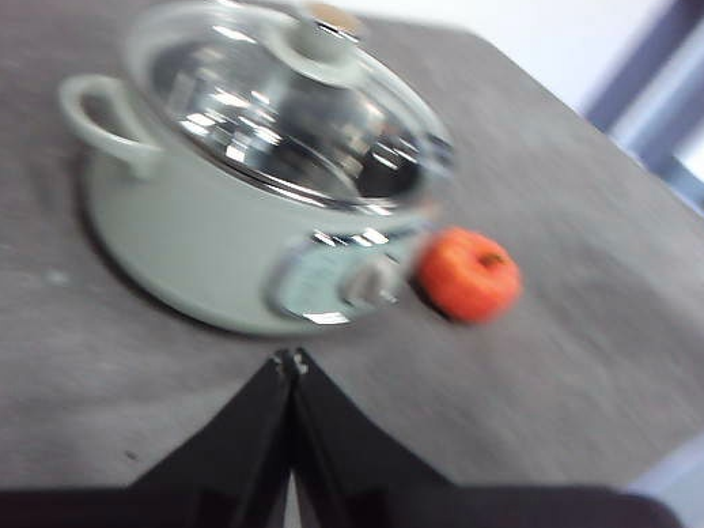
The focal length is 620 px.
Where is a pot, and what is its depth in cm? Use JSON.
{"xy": [199, 244], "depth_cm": 36.1}
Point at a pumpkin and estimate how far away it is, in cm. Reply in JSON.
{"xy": [469, 275], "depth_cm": 50.3}
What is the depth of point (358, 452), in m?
0.087
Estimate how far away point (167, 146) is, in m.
0.343
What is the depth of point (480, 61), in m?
1.065
